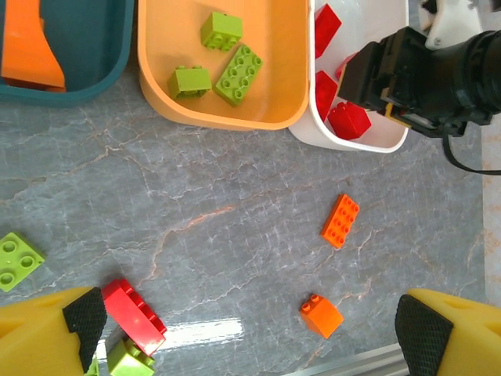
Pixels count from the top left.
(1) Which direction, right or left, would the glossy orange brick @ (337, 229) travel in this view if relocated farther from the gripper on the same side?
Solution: right
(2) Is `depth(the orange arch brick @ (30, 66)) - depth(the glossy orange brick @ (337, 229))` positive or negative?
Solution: negative
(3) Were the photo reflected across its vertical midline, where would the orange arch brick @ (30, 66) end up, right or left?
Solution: right
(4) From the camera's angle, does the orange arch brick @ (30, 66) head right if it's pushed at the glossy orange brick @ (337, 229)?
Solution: yes
